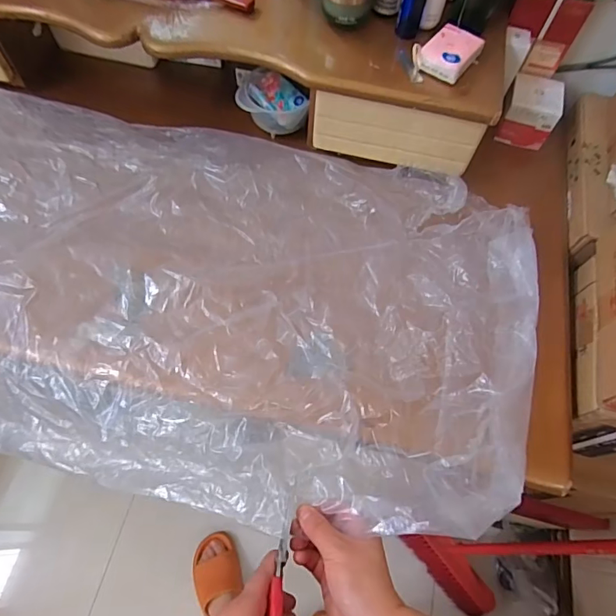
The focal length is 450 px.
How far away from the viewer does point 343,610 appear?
35.5cm

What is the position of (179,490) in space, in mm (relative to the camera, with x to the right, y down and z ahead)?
(-133, 188, 465)

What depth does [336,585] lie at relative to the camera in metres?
0.369

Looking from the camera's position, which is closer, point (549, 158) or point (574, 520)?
point (549, 158)

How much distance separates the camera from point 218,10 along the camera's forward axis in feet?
1.870

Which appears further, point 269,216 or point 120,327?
point 269,216

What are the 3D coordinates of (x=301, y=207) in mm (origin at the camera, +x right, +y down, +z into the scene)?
(-9, -134, 602)

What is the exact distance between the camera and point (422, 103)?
52.3cm

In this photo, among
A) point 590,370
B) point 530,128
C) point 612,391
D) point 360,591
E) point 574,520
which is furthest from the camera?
point 574,520

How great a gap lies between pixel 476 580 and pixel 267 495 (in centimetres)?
87.1

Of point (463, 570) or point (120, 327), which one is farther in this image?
point (463, 570)

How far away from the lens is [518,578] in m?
1.023

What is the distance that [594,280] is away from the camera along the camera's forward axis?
1.899 ft

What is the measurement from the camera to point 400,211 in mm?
585

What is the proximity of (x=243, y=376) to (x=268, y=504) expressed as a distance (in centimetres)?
13.7

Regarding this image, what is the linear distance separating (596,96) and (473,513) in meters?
0.651

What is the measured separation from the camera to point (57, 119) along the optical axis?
2.059 feet

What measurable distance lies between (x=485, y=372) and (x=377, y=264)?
7.45 inches

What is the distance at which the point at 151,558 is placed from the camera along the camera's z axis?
1.108 metres

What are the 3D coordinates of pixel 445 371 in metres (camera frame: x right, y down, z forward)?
(0.148, 0.068, 0.487)

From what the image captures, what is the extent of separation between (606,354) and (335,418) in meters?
0.323

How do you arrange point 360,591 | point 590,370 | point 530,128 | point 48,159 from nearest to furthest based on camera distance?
point 360,591, point 590,370, point 48,159, point 530,128

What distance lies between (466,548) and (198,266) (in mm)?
928
